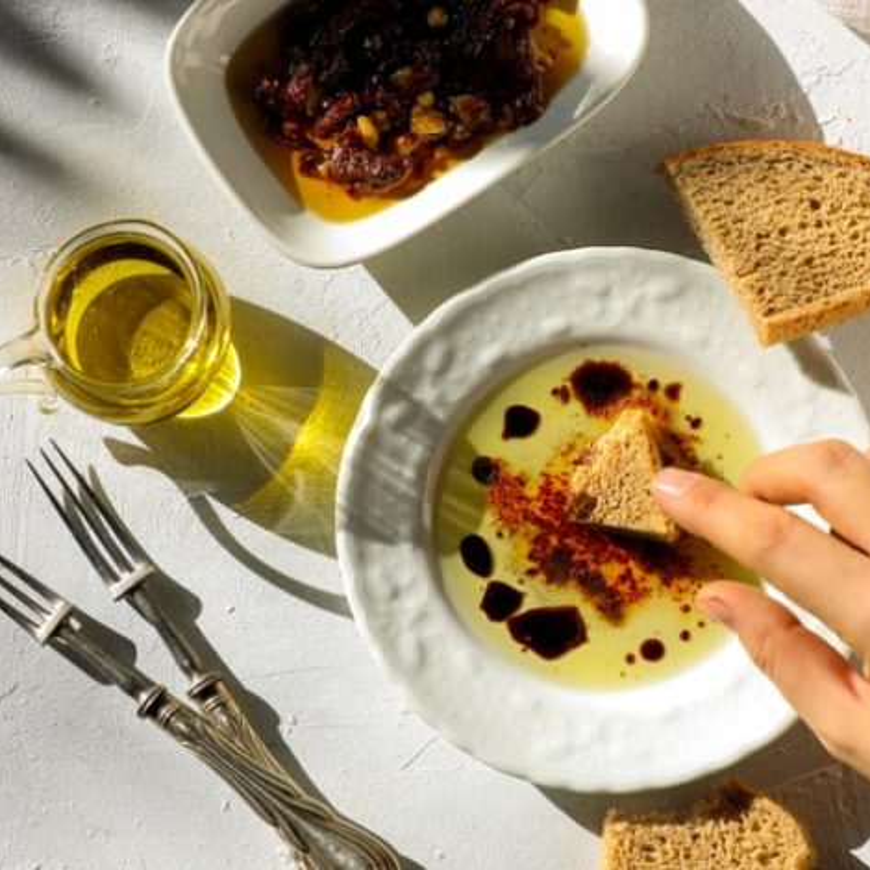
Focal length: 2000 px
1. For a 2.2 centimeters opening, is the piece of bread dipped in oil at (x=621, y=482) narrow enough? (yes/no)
no
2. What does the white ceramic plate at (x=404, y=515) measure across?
21.8 centimeters
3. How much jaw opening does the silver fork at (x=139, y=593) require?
2.3 centimeters
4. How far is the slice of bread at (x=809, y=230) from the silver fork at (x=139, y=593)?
31.5 centimeters
